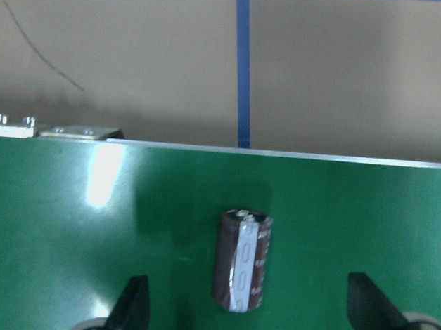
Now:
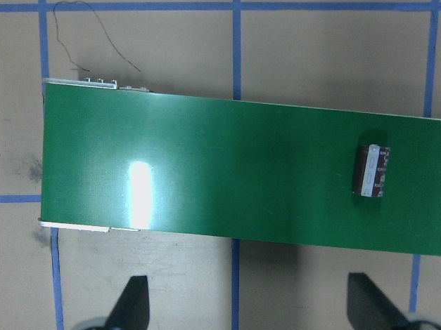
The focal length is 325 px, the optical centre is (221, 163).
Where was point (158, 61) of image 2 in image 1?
[113, 73]
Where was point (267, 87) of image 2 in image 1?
[289, 115]
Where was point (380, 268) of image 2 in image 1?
out of view
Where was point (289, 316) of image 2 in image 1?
out of view
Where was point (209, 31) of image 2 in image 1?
[197, 24]
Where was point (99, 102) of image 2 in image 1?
[0, 162]
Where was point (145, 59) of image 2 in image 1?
[90, 69]
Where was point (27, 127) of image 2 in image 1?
out of view
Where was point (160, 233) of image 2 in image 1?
out of view
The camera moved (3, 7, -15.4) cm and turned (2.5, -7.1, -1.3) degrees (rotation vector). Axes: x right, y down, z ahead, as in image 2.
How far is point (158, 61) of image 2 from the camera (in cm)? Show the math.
In image 1: (113, 73)
Lens distortion: small
Corrected for the turn = (113, 73) rotated by (-2.5, 7.1, 1.3) degrees = (159, 89)
Parallax in y = 89 - 61 = 28 px
Pixels from centre = 89 - 163 = -74 px
Depth = (focal length * move down - pixels from centre * move ahead) / parallax = (325 * 7 - (-74) * (-15.4)) / 28 = (2275 - 1139.6) / 28 = 1135.4 / 28 = 40.6 cm
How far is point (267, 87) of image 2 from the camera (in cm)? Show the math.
In image 1: (289, 115)
Lens distortion: small
Corrected for the turn = (289, 115) rotated by (-2.5, 7.1, 1.3) degrees = (333, 130)
Parallax in x = 333 - 267 = 66 px
Pixels from centre = 333 - 221 = 112 px
Depth = (focal length * move right - pixels from centre * move ahead) / parallax = (325 * 3 - 112 * (-15.4)) / 66 = (975 - (-1724.8)) / 66 = 2699.8 / 66 = 40.9 cm
